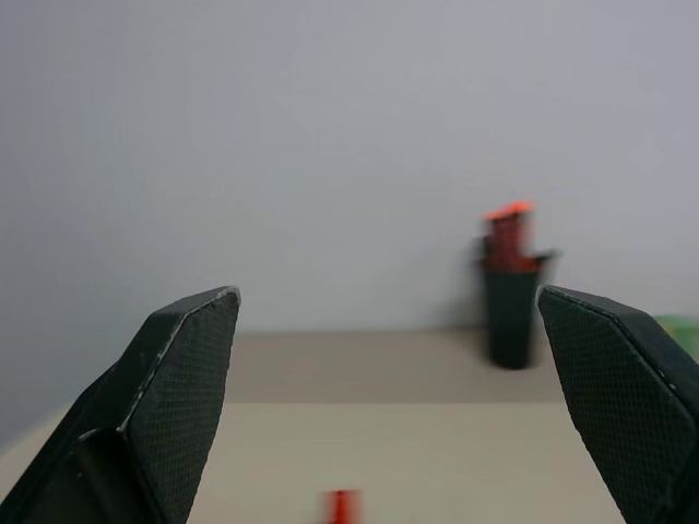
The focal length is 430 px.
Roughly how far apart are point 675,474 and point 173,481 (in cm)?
7.3

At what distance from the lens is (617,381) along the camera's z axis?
0.071 meters

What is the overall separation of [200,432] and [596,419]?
72mm

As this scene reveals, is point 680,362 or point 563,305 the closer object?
point 680,362

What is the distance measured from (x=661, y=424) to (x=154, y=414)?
73mm

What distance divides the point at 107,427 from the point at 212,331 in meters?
0.031

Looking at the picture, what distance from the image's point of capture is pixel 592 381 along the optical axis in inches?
3.12

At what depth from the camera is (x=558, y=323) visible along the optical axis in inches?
3.65

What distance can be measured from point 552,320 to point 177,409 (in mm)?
79

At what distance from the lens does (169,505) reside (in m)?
0.064

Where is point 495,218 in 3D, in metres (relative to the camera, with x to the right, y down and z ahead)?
(0.160, -0.050, 0.477)

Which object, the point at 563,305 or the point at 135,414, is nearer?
the point at 135,414

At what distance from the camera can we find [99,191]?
725mm

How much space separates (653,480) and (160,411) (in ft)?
0.242

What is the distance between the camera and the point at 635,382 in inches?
2.62

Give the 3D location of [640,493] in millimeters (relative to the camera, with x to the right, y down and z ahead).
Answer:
(45, 36, 66)

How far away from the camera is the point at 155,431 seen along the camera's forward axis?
61 millimetres

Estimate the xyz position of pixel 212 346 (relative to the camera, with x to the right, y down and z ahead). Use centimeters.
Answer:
(-2.7, 1.6, 8.5)

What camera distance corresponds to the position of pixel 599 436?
7.7cm

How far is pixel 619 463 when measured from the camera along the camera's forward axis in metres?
0.071
